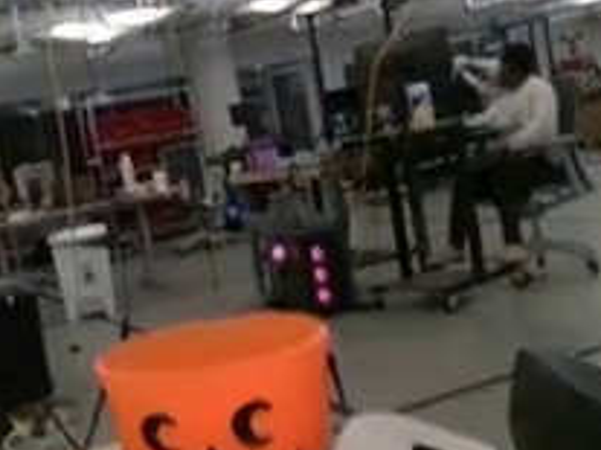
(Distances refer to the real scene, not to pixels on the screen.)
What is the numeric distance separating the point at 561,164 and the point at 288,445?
14.451ft

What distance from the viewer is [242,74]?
570.6 centimetres

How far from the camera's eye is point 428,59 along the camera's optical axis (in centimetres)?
522.1

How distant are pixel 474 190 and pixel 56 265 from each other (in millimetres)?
2328

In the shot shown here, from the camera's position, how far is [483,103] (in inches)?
196.75

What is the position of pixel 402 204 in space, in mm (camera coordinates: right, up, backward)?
(540, 112, -5427)

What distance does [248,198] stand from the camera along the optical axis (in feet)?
18.629

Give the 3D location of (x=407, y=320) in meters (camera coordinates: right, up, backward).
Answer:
(0.500, -0.468, -4.747)

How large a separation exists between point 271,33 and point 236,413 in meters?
5.249

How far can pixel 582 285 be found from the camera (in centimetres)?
489.0

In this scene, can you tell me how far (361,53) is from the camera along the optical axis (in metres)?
5.511

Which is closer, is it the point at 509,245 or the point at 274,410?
the point at 274,410

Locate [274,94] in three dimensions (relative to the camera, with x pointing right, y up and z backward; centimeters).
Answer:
(-17.8, 78.5, -575.0)

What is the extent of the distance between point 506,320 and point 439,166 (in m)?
1.064

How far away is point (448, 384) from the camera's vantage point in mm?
3654

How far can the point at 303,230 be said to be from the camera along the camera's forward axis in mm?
5305

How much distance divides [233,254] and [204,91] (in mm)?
987

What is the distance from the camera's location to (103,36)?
5430 millimetres

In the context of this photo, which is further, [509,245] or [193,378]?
[509,245]

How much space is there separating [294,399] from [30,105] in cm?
499.4
